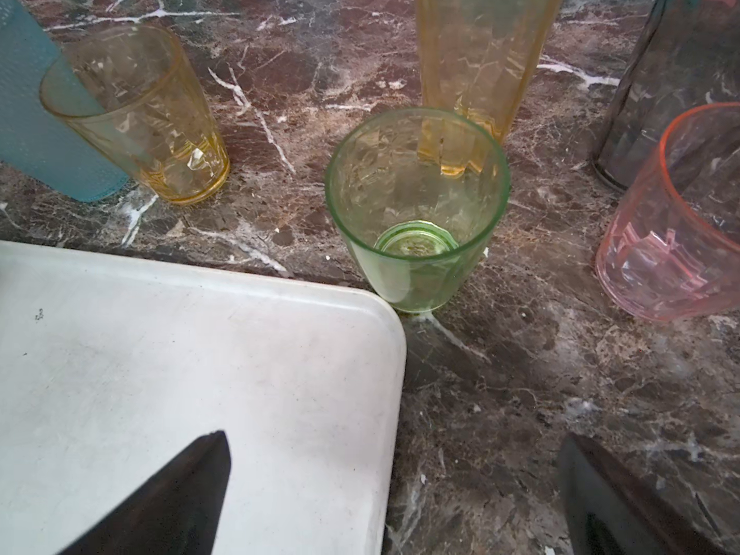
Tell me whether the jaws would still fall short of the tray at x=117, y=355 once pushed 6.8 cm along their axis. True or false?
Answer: true
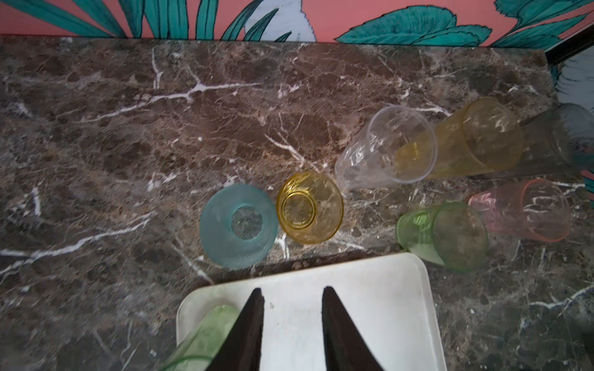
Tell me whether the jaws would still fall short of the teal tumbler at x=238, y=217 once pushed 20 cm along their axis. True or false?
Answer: false
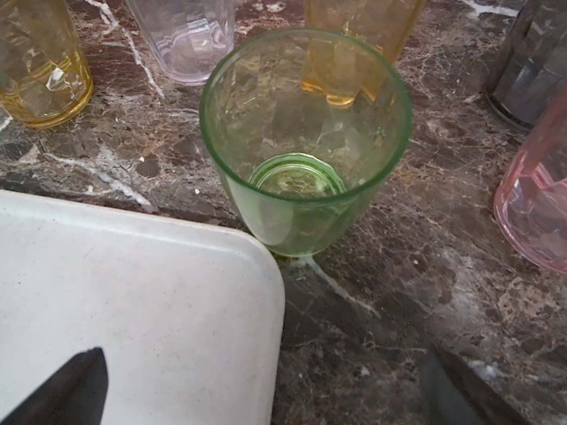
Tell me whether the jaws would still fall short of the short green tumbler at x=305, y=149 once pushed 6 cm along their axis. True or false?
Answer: true
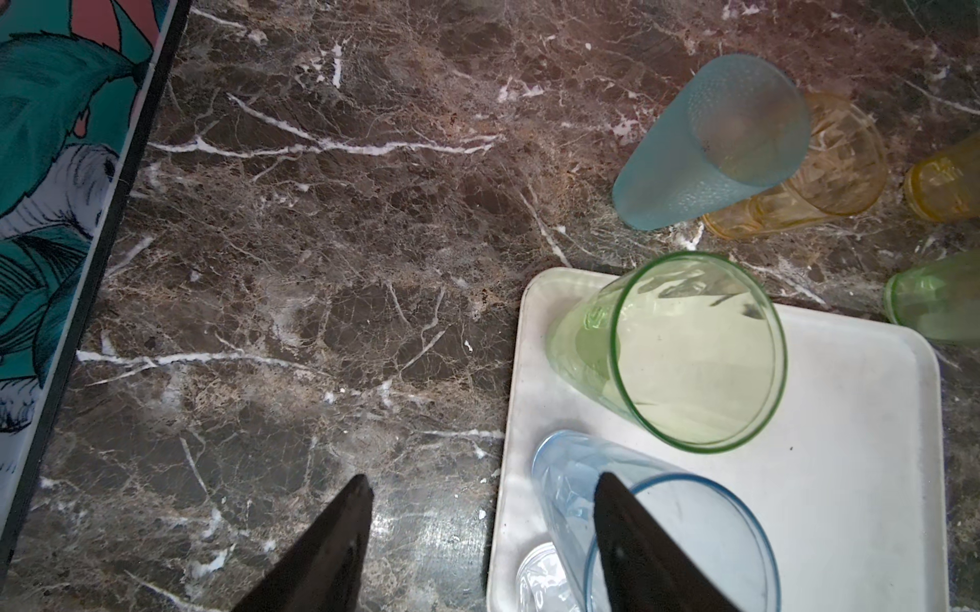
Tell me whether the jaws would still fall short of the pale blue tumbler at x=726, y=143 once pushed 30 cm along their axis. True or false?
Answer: false
